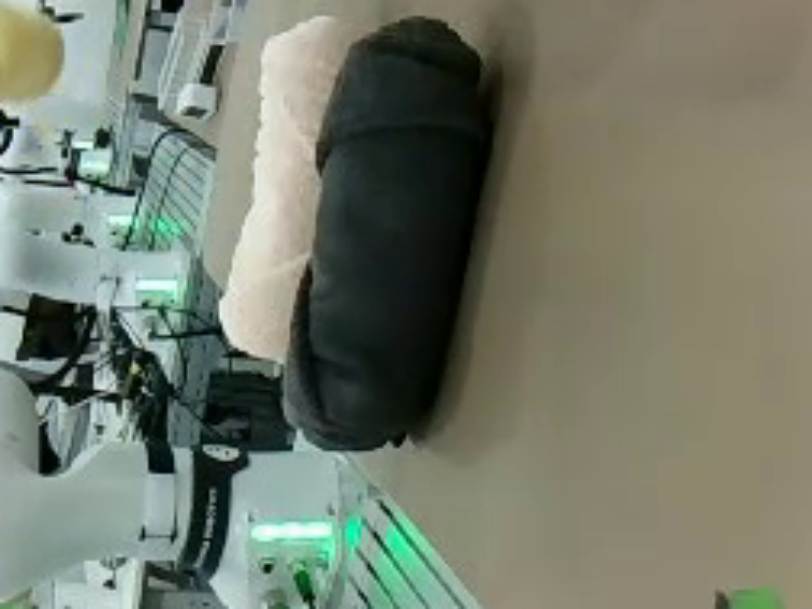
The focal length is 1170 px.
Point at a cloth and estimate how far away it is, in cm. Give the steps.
Position in the image: (404, 156)
Edges: (345, 448), (428, 21)
Span in the image = √((428 − 345)² + (448 − 21)²) = 435 px
True span ≈ 21.3 cm
Depth = focal length × true span / span in the image = 1170 × 21.3 / 435 = 57.3 cm
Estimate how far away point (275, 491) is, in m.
1.08
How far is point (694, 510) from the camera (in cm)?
37.3
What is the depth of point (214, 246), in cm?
119.0
